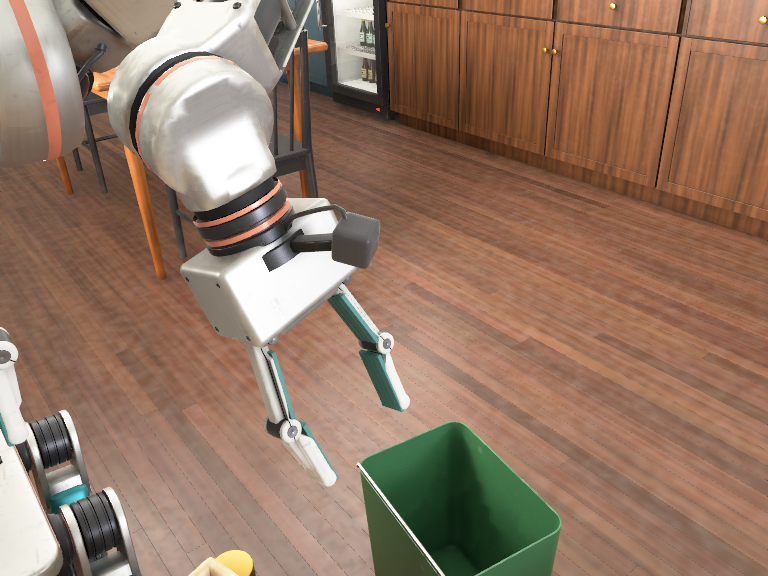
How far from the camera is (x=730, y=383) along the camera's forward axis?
73.71 inches

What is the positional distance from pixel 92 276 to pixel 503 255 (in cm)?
157.2

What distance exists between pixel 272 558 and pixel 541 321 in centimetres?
115.4

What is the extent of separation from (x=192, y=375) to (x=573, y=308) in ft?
4.044

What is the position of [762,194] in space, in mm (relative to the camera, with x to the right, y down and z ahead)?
(1410, -348, 2525)

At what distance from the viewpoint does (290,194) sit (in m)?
3.238

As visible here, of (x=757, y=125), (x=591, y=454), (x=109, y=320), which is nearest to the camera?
(x=591, y=454)

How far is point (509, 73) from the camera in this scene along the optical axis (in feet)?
10.800

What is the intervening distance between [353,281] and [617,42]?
1488mm

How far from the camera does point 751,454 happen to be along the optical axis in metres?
1.636

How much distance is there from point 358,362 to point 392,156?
6.167 feet

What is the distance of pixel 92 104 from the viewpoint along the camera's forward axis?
3.176m

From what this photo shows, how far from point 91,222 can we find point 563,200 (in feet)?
6.952

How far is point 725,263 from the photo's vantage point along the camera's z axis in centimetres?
246.8

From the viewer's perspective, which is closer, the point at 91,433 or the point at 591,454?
the point at 591,454

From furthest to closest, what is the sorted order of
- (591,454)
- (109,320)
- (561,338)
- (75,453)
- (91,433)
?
1. (109,320)
2. (561,338)
3. (91,433)
4. (591,454)
5. (75,453)

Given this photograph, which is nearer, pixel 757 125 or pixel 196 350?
pixel 196 350

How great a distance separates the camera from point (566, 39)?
297.2cm

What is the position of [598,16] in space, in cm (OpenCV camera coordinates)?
(88.8, -112.4, 280.6)

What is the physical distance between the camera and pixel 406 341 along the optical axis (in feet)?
6.945

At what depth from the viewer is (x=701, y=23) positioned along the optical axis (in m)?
2.486

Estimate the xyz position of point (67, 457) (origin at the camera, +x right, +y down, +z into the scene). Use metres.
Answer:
(-0.508, 0.272, 1.089)

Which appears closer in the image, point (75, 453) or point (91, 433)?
point (75, 453)
